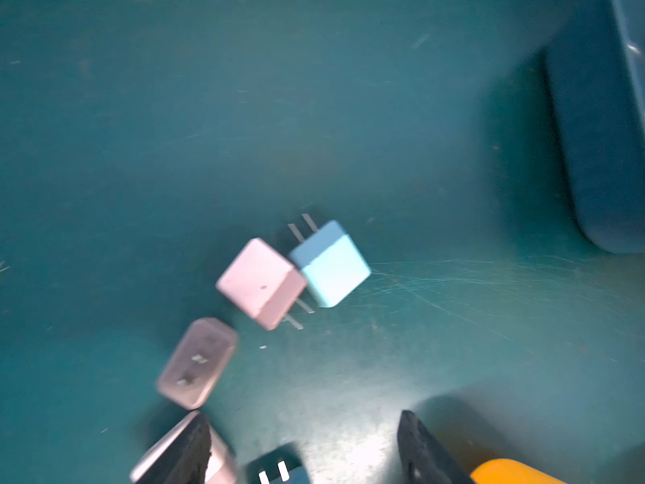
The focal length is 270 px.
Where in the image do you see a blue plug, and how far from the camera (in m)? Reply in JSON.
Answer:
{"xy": [330, 264], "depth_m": 0.180}

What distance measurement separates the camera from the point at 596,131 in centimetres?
24.8

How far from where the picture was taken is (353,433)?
190 millimetres

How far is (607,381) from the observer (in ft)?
0.829

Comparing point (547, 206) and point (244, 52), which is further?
point (547, 206)

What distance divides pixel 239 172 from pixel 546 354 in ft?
0.959

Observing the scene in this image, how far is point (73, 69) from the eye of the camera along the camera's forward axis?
18.4 centimetres

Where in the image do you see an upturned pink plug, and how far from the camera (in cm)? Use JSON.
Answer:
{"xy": [196, 362], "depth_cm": 13.7}

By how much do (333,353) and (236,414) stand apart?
7.5 centimetres

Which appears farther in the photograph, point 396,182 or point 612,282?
point 612,282

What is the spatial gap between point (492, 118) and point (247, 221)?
24.2cm

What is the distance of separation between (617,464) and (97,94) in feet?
1.646

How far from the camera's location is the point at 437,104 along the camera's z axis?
10.04 inches

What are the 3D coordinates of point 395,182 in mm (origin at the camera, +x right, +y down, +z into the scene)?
(59, -45, 231)

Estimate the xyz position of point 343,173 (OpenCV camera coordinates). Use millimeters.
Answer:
(16, -50, 221)

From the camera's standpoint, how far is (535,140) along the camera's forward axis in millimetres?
276

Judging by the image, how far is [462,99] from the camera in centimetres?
26.3

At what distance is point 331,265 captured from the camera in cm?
18.0

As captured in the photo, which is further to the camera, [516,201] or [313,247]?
[516,201]
